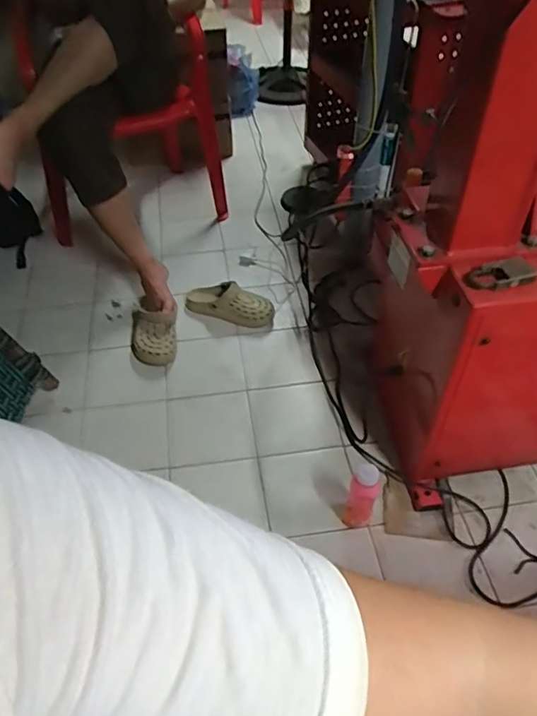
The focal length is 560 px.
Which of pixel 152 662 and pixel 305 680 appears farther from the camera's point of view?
pixel 305 680

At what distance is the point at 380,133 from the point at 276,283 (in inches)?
20.48

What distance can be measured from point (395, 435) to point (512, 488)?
27.6cm

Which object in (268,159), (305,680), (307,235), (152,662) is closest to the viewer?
(152,662)

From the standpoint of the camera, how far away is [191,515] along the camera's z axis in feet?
0.788

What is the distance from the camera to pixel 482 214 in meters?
0.893

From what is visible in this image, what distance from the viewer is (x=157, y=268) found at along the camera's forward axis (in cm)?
155.9

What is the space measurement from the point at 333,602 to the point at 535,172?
0.802 m

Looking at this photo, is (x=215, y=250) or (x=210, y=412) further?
(x=215, y=250)

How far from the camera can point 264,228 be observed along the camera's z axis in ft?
6.700

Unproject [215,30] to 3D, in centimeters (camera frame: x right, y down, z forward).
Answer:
(-18.8, -117.5, 202.2)

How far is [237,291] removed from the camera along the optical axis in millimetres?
1606

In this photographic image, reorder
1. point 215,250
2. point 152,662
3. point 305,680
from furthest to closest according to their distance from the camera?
point 215,250, point 305,680, point 152,662

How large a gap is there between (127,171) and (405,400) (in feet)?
5.105

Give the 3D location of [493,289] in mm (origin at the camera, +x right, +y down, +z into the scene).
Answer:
(351, -107, 881)

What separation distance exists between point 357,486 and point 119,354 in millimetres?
791

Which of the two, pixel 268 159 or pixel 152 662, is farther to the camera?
pixel 268 159

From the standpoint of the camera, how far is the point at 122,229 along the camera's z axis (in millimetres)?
1500

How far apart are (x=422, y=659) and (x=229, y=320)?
1389 mm

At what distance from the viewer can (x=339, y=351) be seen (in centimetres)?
154.1

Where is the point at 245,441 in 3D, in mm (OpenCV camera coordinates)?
(-54, 197, 1326)

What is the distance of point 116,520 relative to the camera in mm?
212

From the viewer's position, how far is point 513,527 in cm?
118.2
